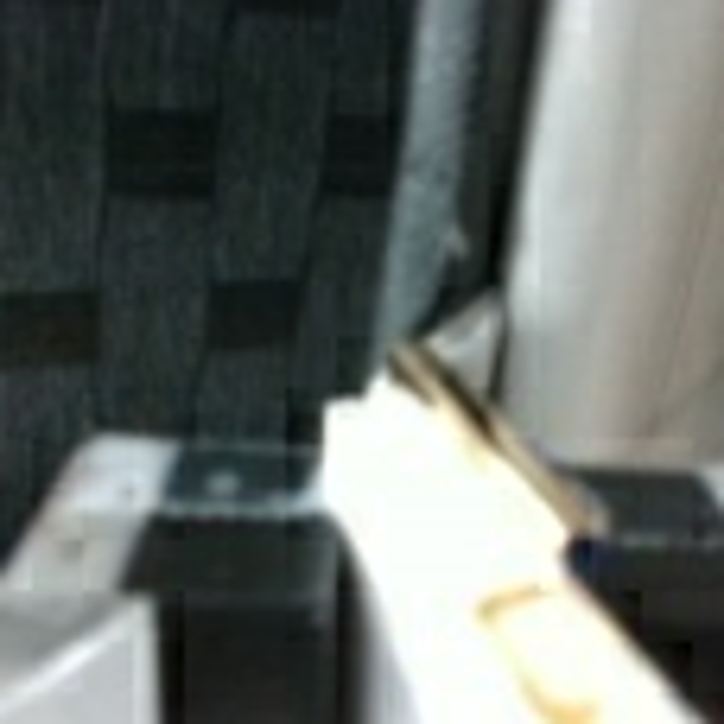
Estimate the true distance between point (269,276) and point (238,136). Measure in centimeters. 5.3 cm
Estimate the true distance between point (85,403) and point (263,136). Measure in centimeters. 11.4 cm
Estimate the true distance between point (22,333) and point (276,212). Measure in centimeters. 9.4 cm
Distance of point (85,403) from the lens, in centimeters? 34.8 cm
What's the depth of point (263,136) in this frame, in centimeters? 32.2 cm
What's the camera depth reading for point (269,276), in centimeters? 34.9 cm
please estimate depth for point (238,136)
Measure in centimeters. 31.9 cm
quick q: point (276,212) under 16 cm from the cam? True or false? False
